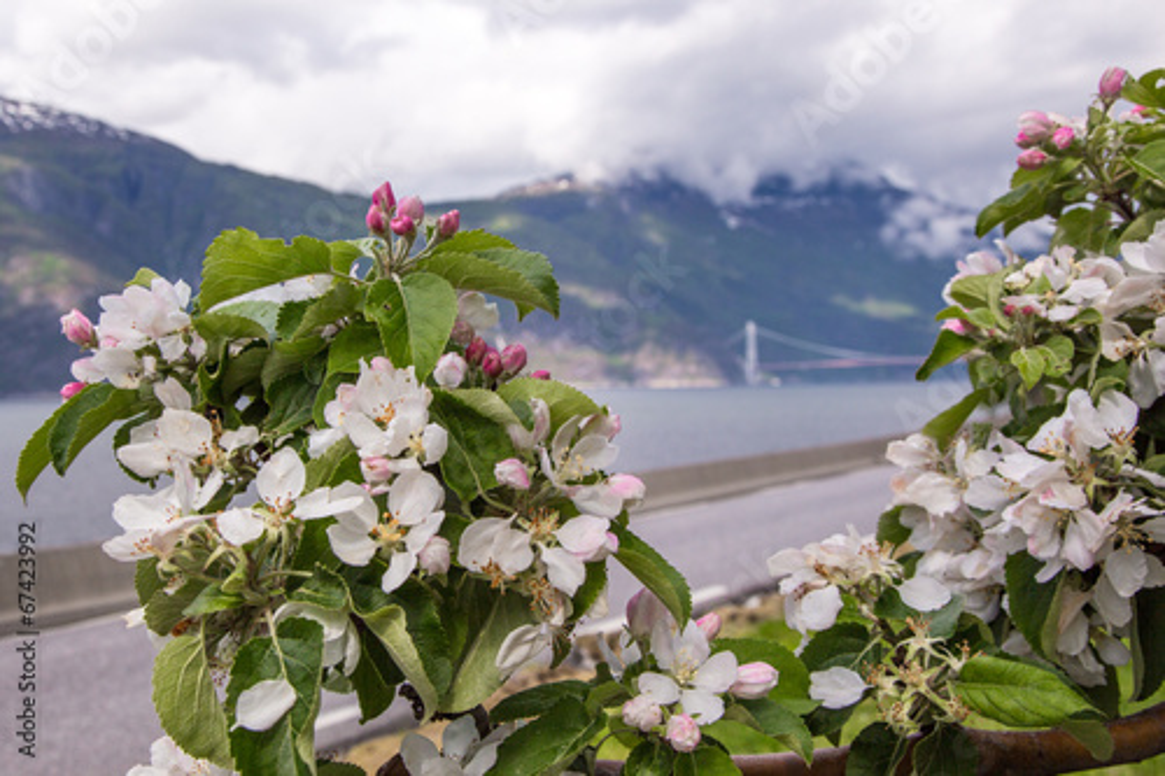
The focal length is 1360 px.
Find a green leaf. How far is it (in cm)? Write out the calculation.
Location: (262, 264)
Edge pixels: (203, 273), (350, 248)
Size in the image = sqrt((350 - 203)**2 + (273 - 248)**2) = 149 px
Actual size ~ 6.2 cm
Depth = focal length * actual size / size in the image = 1360 * 6.2 / 149 = 56.6 cm
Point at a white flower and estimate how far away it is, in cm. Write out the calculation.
Location: (392, 532)
Edge pixels: (346, 562), (441, 488)
Size in the image = sqrt((441 - 346)**2 + (562 - 488)**2) = 120 px
Actual size ~ 4.6 cm
Depth = focal length * actual size / size in the image = 1360 * 4.6 / 120 = 52.1 cm
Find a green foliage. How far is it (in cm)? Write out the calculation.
Location: (1019, 693)
Edge pixels: (958, 679), (1096, 714)
Size in the image = sqrt((1096 - 958)**2 + (714 - 679)**2) = 142 px
Actual size ~ 6.5 cm
Depth = focal length * actual size / size in the image = 1360 * 6.5 / 142 = 62.3 cm
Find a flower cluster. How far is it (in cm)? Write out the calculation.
Location: (681, 674)
Edge pixels: (625, 632), (723, 707)
Size in the image = sqrt((723 - 625)**2 + (707 - 632)**2) = 123 px
Actual size ~ 5.2 cm
Depth = focal length * actual size / size in the image = 1360 * 5.2 / 123 = 57.5 cm
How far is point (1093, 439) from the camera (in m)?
0.684
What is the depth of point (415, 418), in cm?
51.9
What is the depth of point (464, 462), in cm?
52.8
